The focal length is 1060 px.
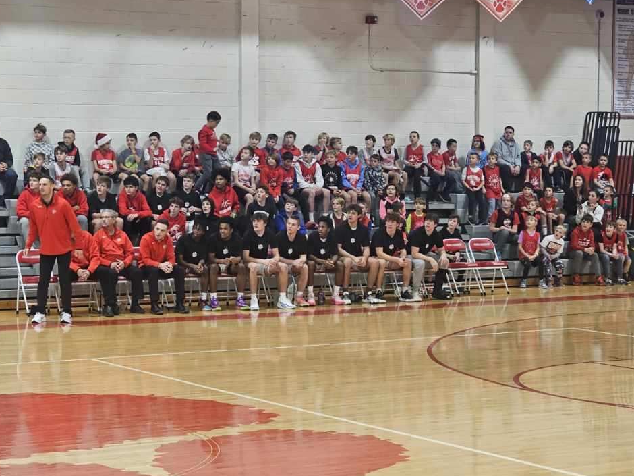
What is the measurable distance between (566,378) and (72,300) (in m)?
7.86

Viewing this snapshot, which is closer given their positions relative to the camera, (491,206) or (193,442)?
(193,442)

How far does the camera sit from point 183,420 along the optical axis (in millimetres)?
7016

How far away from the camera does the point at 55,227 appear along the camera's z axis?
12.3 metres

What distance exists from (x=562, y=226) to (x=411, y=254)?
10.8 ft

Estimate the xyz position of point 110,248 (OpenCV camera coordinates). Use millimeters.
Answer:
(-2619, 137, 13400)

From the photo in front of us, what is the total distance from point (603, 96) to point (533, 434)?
16618 millimetres

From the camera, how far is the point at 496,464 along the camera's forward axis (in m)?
5.79

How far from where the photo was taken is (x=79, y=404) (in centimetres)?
765

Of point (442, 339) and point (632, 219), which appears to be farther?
point (632, 219)

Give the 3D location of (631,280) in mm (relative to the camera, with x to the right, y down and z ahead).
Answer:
(5574, 753, 18783)

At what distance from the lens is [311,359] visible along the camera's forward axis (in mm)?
9795

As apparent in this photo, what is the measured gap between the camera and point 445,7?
2041 cm

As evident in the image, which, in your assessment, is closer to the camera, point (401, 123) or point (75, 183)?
point (75, 183)

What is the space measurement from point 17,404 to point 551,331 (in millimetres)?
6389

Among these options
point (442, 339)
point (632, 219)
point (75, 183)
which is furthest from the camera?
point (632, 219)

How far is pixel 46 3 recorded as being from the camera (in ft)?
55.6

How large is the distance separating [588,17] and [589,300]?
338 inches

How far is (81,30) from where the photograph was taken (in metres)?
17.2

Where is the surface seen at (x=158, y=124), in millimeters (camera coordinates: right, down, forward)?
(-2676, -1917, 17848)

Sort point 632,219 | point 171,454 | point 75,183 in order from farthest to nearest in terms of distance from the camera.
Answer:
point 632,219 → point 75,183 → point 171,454

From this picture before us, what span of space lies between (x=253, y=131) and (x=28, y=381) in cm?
1025

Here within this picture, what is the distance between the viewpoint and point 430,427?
22.2ft
